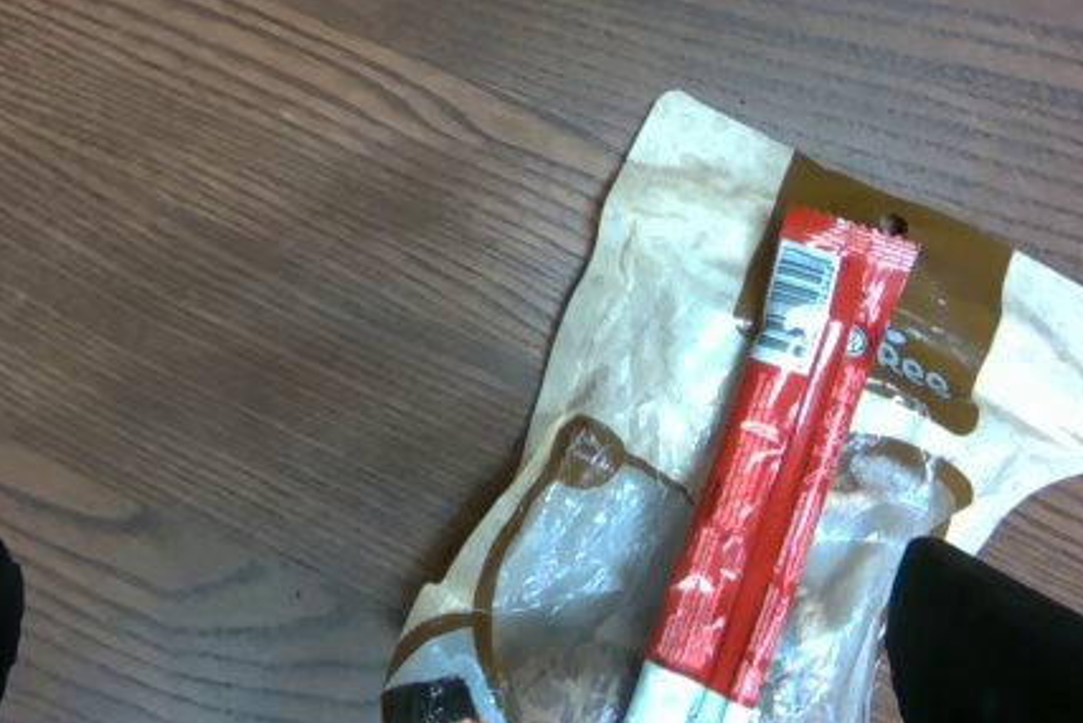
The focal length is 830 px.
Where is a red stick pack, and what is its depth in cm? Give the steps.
Location: (843, 265)
Opposite edges: (693, 677), (855, 223)
Size in pixels = √((855 − 693)² + (677 − 223)²) = 482 px
Actual size ≈ 12.5 cm
Depth = focal length × actual size / size in pixels = 830 × 12.5 / 482 = 21.5 cm
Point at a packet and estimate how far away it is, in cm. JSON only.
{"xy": [985, 419], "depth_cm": 22.4}
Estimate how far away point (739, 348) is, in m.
0.224
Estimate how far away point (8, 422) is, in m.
0.266
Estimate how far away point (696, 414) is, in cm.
22.7
